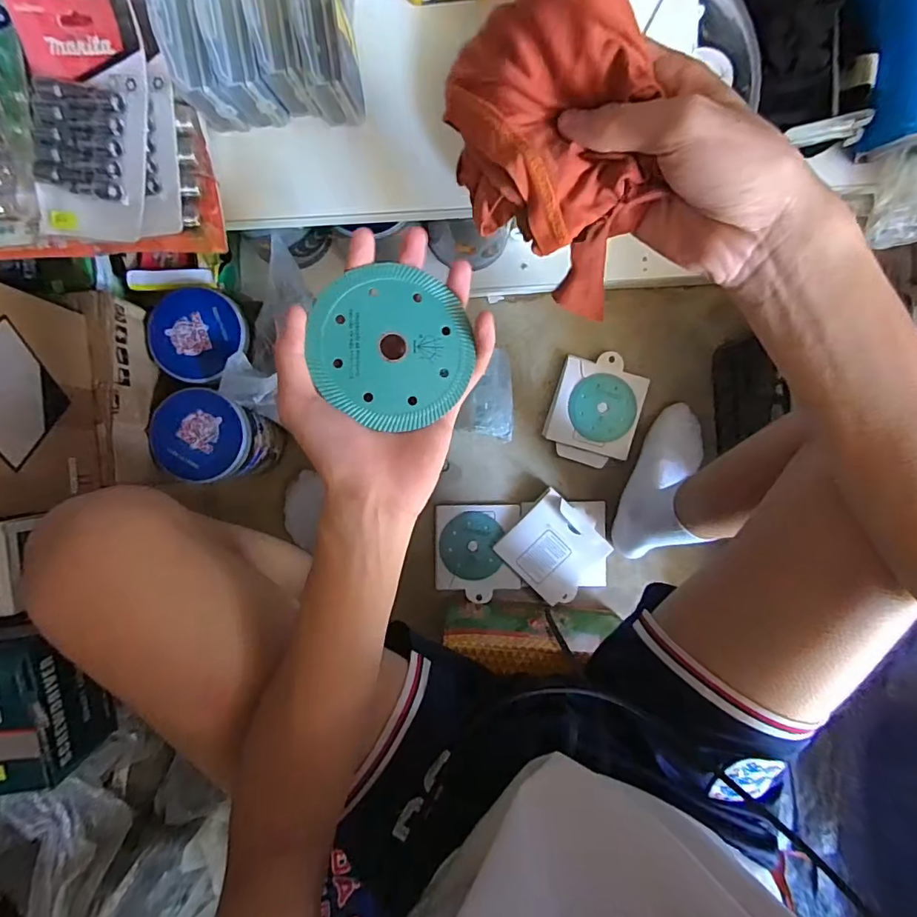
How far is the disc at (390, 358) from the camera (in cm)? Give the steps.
Edges: (304, 347), (475, 347)
Physical span ~ 10.5 cm
Span in the image = 475 - 304 = 171 px
Focal length ~ 500 px
Distance = focal length * physical span / span in the image = 500 * 10.5 / 171 = 30.7 cm
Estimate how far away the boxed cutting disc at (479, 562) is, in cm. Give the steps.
Edges: (477, 505), (477, 604)
Physical span ~ 15.2 cm
Span in the image = 604 - 505 = 99 px
Distance = focal length * physical span / span in the image = 500 * 15.2 / 99 = 76.8 cm
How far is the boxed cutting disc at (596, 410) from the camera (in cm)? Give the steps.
Edges: (614, 351), (579, 463)
Physical span ~ 18.0 cm
Span in the image = sqrt((614 - 579)**2 + (463 - 351)**2) = 117 px
Distance = focal length * physical span / span in the image = 500 * 18.0 / 117 = 76.9 cm
